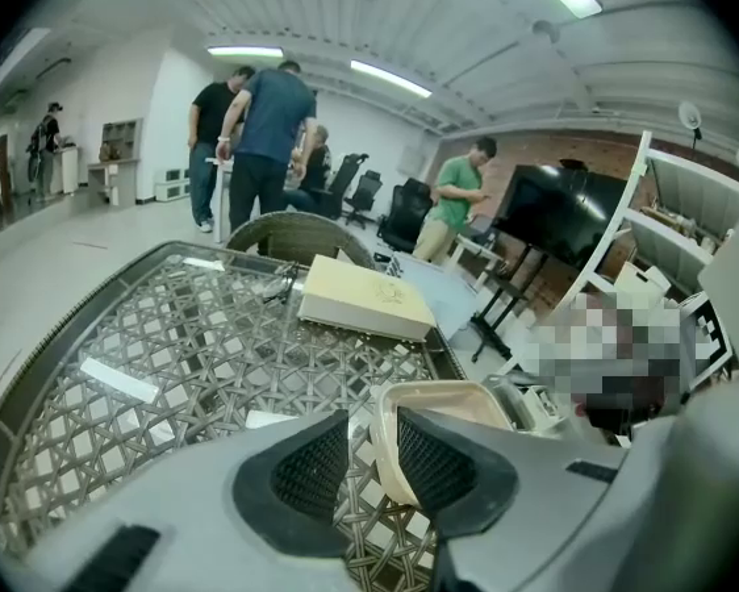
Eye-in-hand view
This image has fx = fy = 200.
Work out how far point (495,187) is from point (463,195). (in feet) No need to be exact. around 5 feet
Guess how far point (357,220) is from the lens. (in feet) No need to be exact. around 13 feet
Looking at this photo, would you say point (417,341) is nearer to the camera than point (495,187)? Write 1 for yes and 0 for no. 1
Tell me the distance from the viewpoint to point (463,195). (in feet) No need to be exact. around 5 feet
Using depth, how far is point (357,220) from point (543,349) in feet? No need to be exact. around 12 feet
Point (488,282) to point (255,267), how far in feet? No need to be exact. around 8 feet
